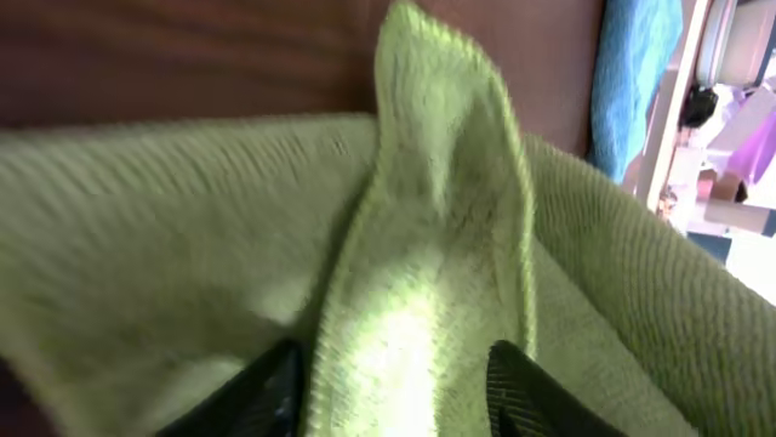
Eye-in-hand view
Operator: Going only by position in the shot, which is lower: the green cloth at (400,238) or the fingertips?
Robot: the fingertips
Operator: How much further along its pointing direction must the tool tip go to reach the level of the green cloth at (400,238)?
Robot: around 0.022 m
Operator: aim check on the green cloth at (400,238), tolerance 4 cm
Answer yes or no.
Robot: yes
